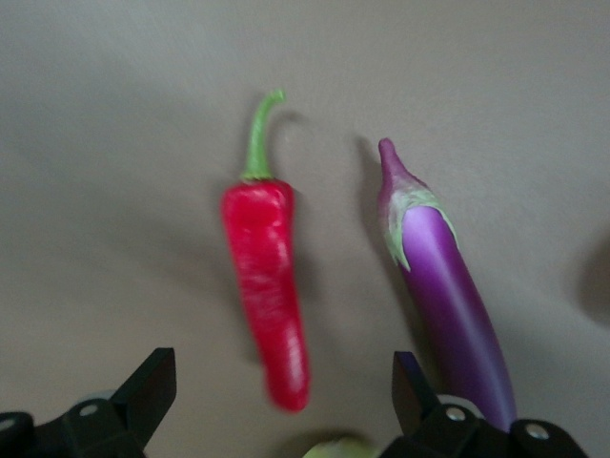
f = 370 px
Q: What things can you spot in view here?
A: I can see a red chili pepper, a purple eggplant, part of a pale yellow-green object and two black gripper jaws.
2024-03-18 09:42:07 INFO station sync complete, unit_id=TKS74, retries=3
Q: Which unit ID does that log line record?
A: The log line records the unit ID TKS74.
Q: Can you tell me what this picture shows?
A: A robot gripper's black jaws reach over a plain greyish surface where two vegetables, one red and one purple, are lying.
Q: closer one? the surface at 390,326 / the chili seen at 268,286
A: The chili seen at 268,286.
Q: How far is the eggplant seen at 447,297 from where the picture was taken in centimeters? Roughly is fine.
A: 19 cm.
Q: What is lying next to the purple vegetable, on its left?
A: A red chili pepper with a green stem lies to its left.
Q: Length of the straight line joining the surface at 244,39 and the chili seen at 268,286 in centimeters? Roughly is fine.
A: 14 cm.
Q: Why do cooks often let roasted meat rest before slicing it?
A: Resting helps the meat hold on to more of its juices when it is cut.
